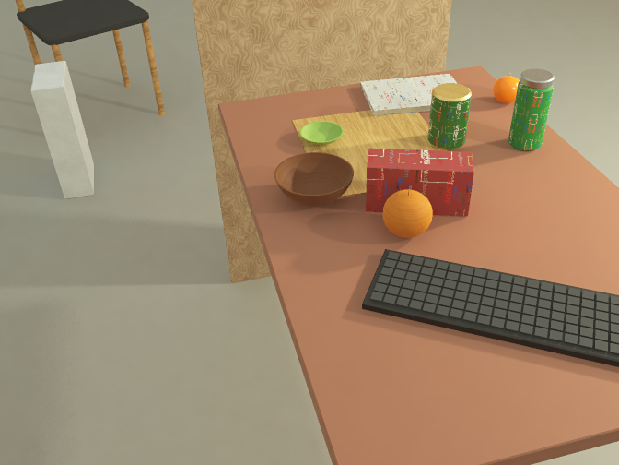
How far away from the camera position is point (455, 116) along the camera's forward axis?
1248 mm

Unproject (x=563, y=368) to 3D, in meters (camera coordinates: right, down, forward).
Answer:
(0.330, 0.177, 0.862)

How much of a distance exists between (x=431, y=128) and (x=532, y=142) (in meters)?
0.193

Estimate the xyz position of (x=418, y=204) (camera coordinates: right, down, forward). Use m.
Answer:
(0.172, -0.044, 1.043)

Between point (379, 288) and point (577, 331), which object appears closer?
point (577, 331)

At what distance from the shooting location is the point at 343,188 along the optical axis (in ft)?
3.679

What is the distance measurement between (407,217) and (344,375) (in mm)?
293

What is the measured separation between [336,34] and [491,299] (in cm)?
97.6

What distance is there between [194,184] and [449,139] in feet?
4.796

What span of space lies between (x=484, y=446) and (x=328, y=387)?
0.661 ft

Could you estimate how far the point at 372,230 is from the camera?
1106 millimetres

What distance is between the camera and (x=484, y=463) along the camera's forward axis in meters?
0.758

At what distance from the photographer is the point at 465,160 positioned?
1095 millimetres

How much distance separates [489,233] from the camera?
108.8 centimetres

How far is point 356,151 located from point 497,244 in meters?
0.362

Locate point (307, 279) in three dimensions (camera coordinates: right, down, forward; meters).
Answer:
(-0.004, 0.071, 1.015)

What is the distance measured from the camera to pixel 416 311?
0.933m

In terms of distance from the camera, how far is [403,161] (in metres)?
1.099

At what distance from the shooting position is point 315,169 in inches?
48.00

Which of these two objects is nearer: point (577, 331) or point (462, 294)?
point (577, 331)
